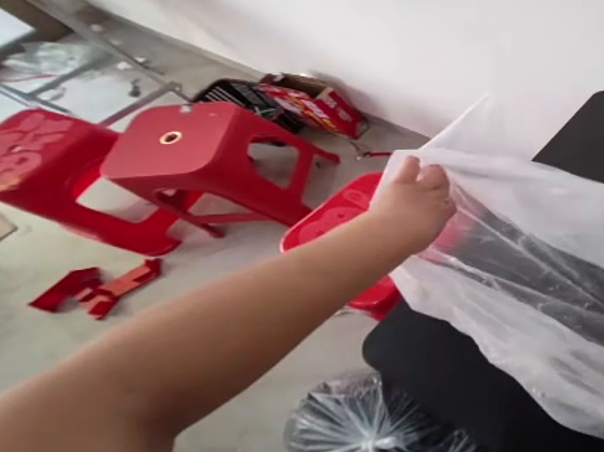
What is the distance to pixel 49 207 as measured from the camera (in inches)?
73.44

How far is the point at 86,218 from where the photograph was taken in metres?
2.025

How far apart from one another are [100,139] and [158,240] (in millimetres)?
518

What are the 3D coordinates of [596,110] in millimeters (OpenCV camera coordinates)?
(404, -215, 578)

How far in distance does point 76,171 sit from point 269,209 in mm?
595

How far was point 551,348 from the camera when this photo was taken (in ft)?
1.345

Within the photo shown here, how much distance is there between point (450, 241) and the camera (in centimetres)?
55.7

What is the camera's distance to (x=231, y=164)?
1.374 m

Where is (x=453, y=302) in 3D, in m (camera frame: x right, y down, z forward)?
(0.130, 0.098, 0.440)

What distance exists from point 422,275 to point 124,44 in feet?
8.408

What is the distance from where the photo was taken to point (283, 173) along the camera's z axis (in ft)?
5.530

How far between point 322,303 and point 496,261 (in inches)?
10.49

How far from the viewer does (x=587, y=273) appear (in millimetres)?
496

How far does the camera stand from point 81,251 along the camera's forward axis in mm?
2071

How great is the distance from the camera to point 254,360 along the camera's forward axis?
0.332 m

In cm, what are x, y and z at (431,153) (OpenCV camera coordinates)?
(12.5, -9.8, 49.8)
